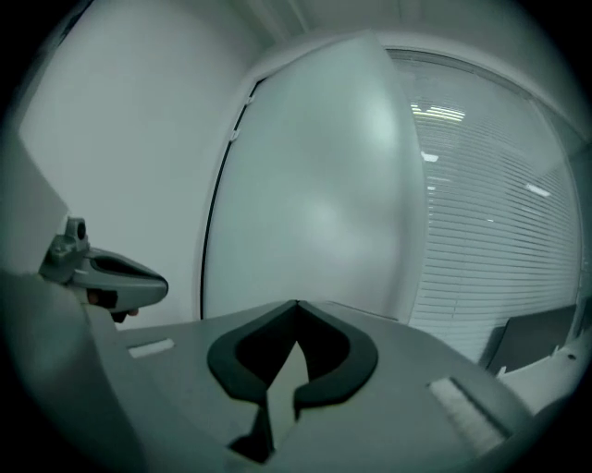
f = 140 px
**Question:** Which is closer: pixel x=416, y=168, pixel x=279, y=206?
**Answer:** pixel x=416, y=168

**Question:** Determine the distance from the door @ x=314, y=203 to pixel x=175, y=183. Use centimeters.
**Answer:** 76.9

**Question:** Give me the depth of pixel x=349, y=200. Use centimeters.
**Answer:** 39.9

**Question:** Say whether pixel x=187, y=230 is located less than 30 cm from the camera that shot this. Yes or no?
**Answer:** no

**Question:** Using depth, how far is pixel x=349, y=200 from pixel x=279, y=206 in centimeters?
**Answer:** 24.2

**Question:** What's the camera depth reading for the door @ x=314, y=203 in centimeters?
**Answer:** 44.4

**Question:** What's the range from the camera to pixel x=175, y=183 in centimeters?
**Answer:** 59.7

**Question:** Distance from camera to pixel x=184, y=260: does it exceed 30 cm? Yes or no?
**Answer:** yes

